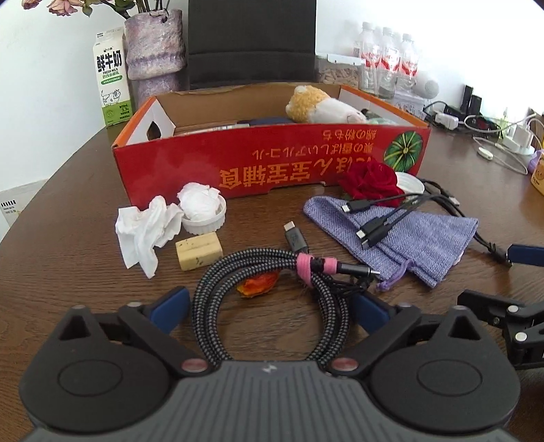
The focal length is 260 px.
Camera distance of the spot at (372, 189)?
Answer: 0.215 meters
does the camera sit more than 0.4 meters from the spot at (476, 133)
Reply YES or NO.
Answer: YES
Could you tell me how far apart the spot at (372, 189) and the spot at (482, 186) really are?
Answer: 0.251 meters
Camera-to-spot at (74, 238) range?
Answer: 0.196 meters
